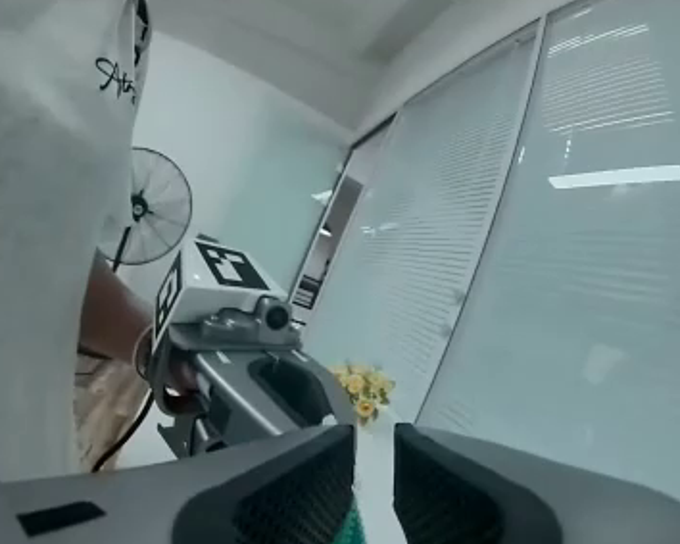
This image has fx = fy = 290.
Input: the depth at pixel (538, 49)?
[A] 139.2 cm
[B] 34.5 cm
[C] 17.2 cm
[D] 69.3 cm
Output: D
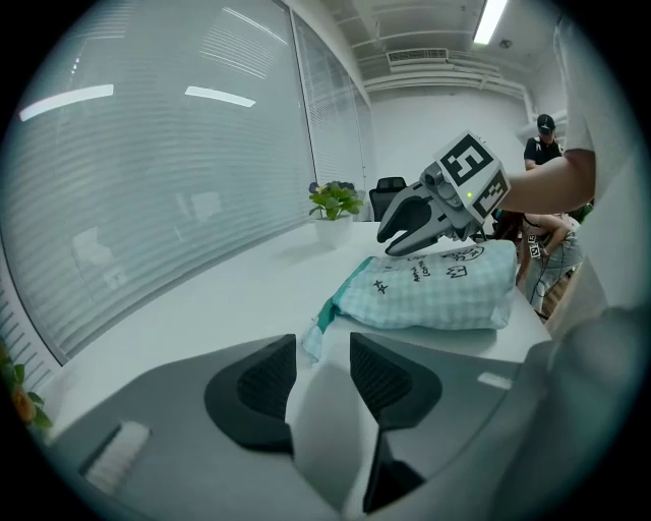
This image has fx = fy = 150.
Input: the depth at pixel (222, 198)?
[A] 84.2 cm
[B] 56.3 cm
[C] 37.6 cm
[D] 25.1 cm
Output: C
